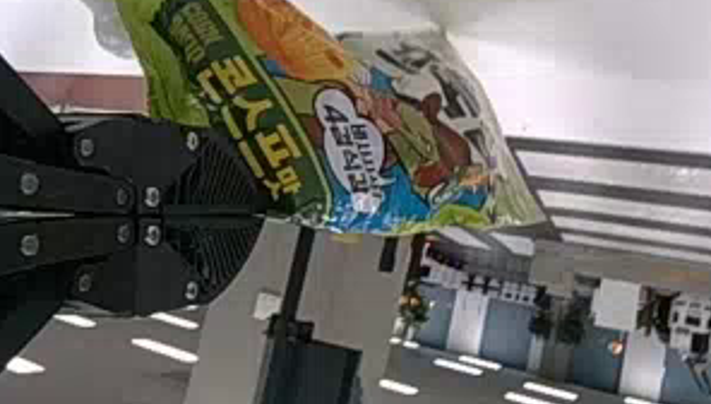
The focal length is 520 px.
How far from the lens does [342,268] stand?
2449mm

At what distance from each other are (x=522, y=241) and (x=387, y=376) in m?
4.234

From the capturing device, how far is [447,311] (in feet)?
47.840

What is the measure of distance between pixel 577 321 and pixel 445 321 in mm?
3601

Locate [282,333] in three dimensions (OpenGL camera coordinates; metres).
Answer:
(-0.212, -0.389, -1.574)

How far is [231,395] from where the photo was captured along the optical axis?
100.58 inches

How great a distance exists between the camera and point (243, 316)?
101.57 inches

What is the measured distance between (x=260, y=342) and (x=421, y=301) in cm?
894.5

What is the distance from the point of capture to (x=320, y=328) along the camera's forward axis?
2.393m

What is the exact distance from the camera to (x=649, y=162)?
2692mm

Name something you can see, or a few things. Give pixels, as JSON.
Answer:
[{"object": "snack bag", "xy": [347, 131]}]

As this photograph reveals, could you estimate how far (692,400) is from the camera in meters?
11.966

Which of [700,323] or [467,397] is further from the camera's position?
[467,397]

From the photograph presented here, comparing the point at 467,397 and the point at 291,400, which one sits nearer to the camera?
the point at 291,400

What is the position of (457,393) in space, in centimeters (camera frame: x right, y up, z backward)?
(187.8, -351.4, -935.0)

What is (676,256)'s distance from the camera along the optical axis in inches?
208.43

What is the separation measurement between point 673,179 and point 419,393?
6.815 m
